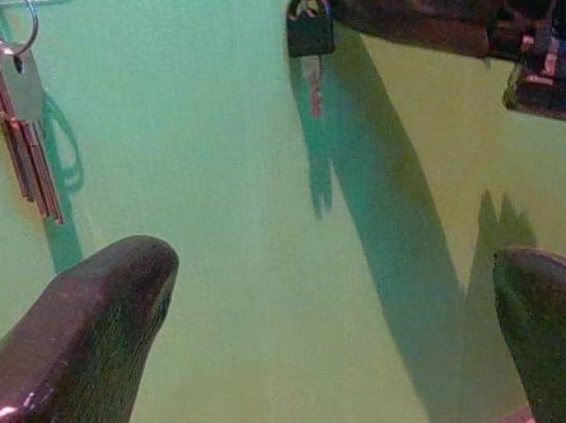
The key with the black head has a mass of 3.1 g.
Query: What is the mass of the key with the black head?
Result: Its mass is 3.1 g.
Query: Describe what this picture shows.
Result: Two dark gripper fingers reach in from the lower corners in front of a plain greenish surface. Some metal keys hang on a ring at the upper left, and a key with a black head hangs near the top middle. Shadows fall across the surface, and a dark object is partly visible at the upper right.
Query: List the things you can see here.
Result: Keys, a key ring, gripper fingers, a dark object, a greenish surface
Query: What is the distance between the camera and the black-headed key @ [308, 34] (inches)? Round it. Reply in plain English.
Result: The distance between the camera and the black-headed key @ [308, 34] comes out to 7 inches.
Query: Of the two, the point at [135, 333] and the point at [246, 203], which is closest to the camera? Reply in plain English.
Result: Comparing the point at [135, 333] with the point at [246, 203], the nearer to the camera is the point at [135, 333].
